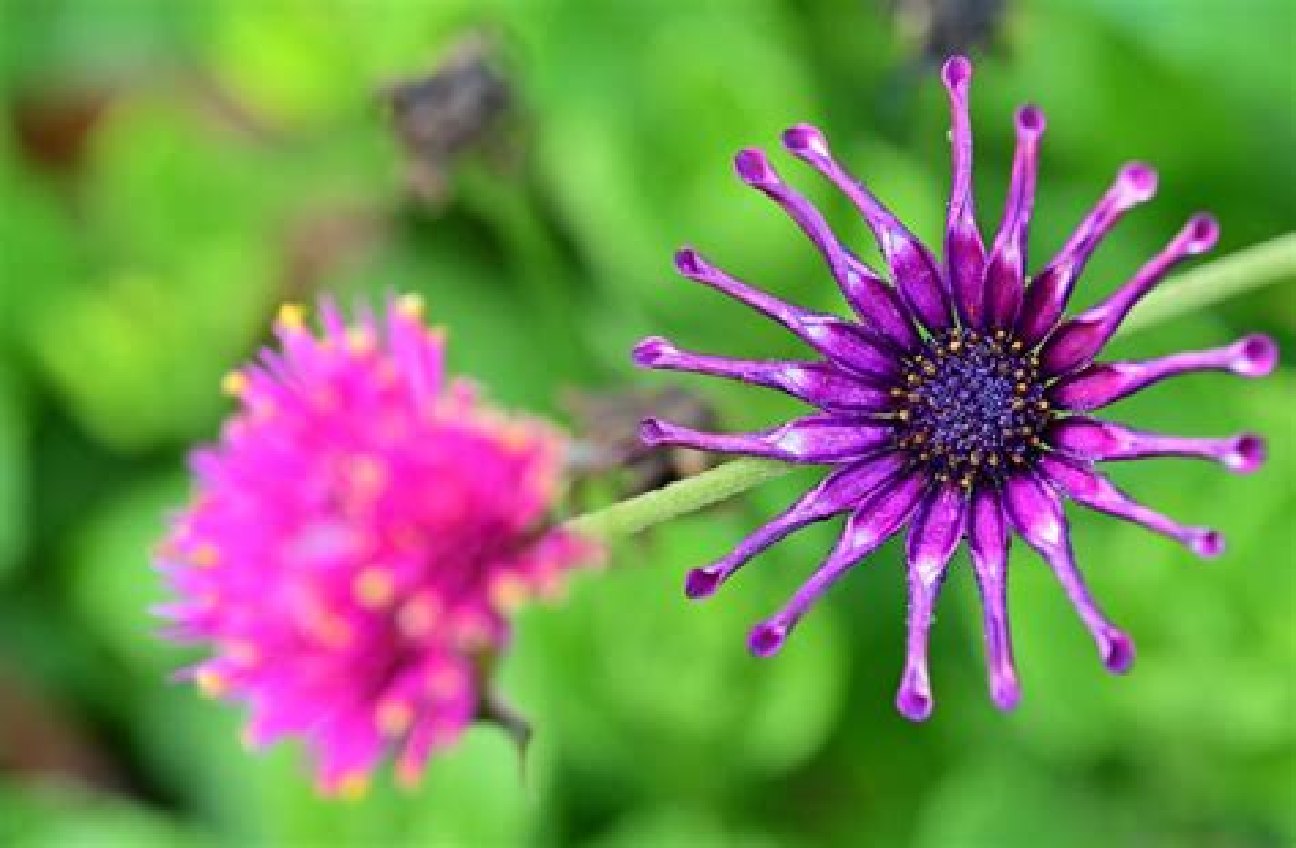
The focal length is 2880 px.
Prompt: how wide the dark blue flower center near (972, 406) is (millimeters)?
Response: 12 millimeters

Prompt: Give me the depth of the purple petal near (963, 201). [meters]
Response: 0.214 meters

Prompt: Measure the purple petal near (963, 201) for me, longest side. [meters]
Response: 0.020 meters

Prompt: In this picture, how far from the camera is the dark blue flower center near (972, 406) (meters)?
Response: 0.220 meters

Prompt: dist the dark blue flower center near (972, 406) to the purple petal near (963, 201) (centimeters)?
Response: 1.6 centimeters

